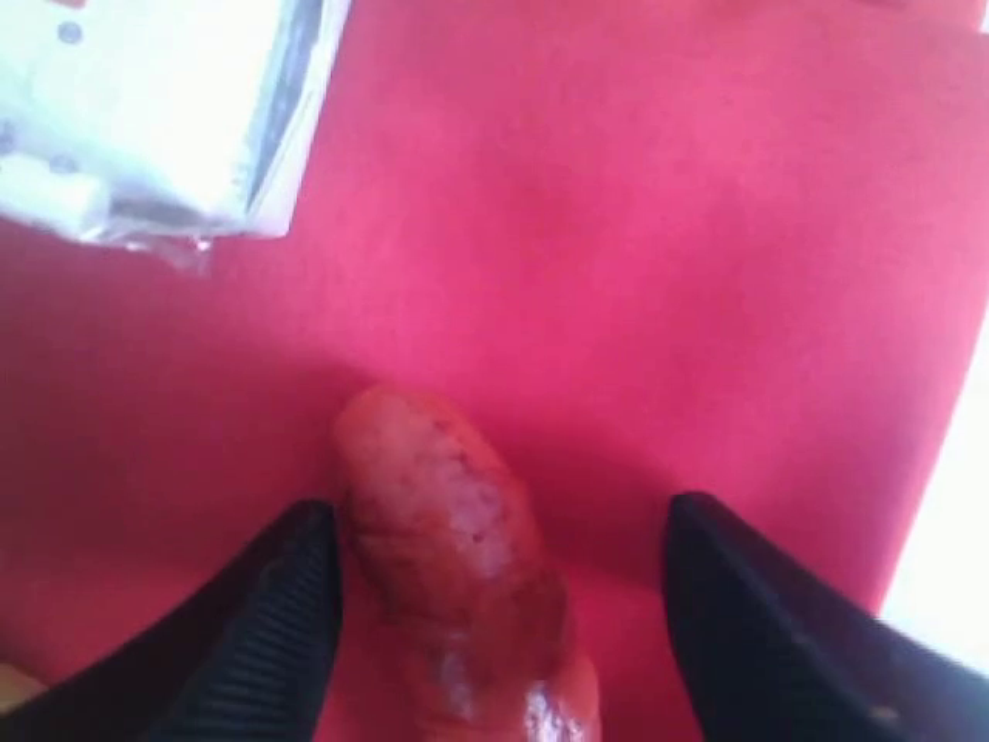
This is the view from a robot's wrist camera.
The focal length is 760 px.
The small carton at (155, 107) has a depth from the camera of 7.8 centimetres.
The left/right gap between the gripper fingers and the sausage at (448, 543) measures 0.8 centimetres to the left.
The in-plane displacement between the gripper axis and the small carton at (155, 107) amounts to 3.6 centimetres to the left and 6.8 centimetres up.
